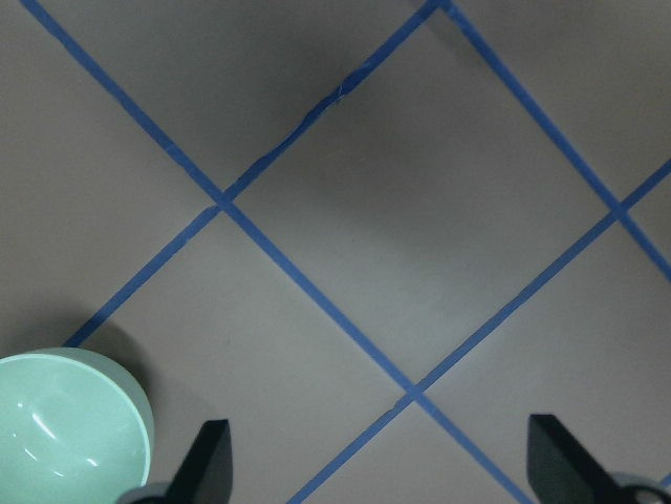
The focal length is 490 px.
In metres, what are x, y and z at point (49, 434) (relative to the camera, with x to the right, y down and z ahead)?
(-0.240, 0.150, 0.403)

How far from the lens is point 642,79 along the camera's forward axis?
405mm

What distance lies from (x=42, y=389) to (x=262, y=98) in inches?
11.66

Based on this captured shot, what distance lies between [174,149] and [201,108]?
0.128 ft

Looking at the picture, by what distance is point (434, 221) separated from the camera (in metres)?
0.411

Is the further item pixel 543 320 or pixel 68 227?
pixel 543 320

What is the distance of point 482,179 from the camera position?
1.339 feet

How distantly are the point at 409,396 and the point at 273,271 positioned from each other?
0.164 meters

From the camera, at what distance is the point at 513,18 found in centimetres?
39.1

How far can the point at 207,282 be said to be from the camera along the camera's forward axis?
1.331 feet

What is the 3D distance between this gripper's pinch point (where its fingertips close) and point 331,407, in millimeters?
280

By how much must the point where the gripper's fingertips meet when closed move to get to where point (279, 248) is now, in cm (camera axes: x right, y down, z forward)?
(-6.2, -6.2, 24.5)

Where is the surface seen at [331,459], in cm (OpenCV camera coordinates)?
(-0.6, 18.4, 43.5)

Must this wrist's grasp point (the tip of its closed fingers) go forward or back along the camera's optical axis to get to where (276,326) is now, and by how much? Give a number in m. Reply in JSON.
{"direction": "forward", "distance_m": 0.255}

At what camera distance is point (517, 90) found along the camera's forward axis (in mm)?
400

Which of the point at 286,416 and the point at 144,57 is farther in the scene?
the point at 286,416

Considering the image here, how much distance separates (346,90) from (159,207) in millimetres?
178

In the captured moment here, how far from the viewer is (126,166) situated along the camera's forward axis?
1.273 feet

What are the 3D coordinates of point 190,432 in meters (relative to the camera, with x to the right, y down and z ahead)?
(-0.129, 0.155, 0.423)

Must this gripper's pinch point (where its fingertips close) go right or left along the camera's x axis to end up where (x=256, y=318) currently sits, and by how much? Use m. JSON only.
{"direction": "left", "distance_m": 0.082}

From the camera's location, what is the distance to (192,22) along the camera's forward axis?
14.80 inches

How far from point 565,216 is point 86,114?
402mm

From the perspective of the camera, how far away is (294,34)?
1.253ft

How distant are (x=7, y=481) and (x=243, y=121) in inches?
13.33

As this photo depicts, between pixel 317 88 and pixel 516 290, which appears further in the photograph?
pixel 516 290
